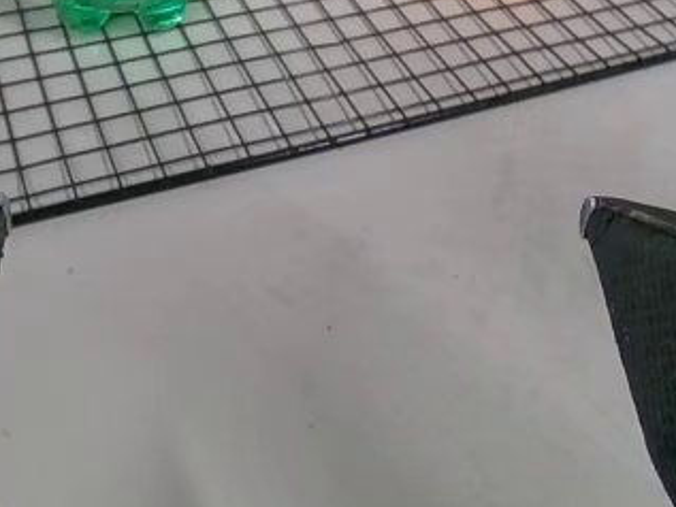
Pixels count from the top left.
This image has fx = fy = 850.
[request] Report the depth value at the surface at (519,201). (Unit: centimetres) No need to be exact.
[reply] about 23 cm
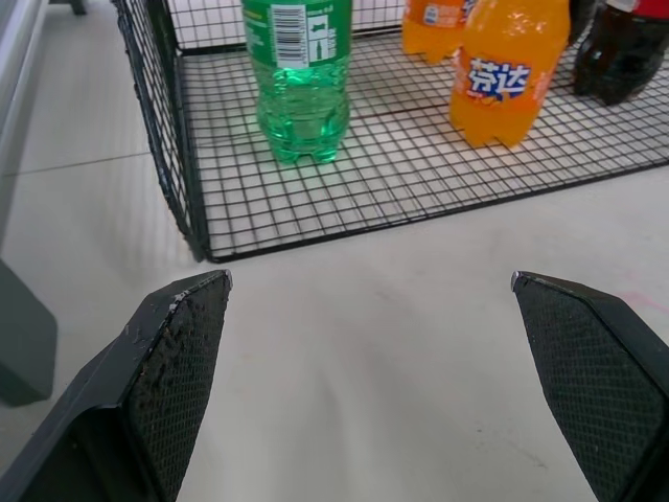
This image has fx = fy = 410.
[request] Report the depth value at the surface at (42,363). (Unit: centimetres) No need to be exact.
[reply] about 17 cm
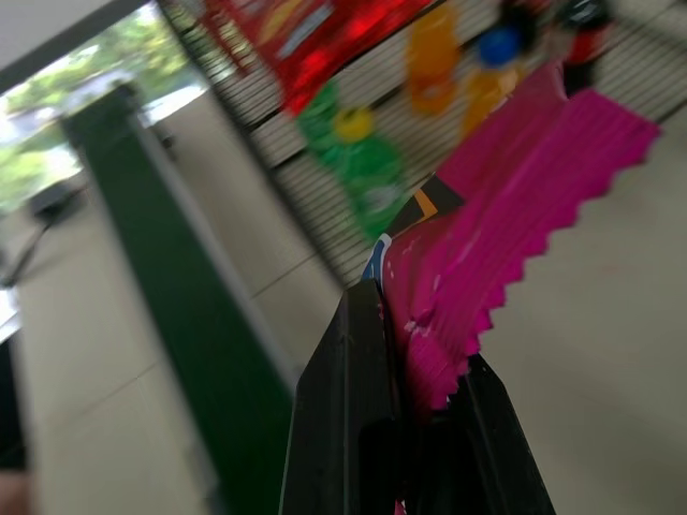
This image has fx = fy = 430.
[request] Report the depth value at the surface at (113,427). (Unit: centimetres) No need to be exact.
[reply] about 43 cm
